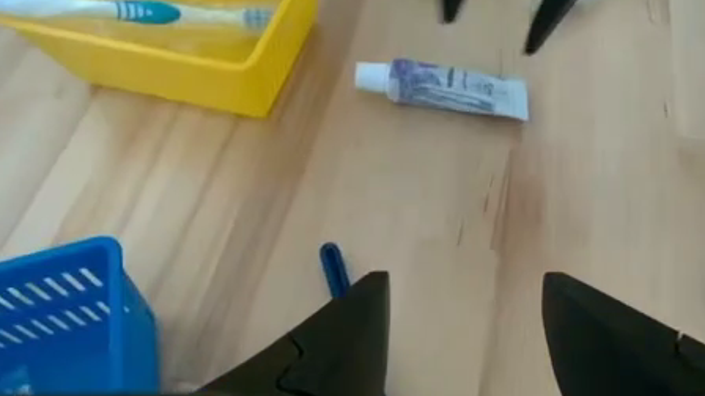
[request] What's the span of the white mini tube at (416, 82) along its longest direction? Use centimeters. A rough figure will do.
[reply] about 10 cm
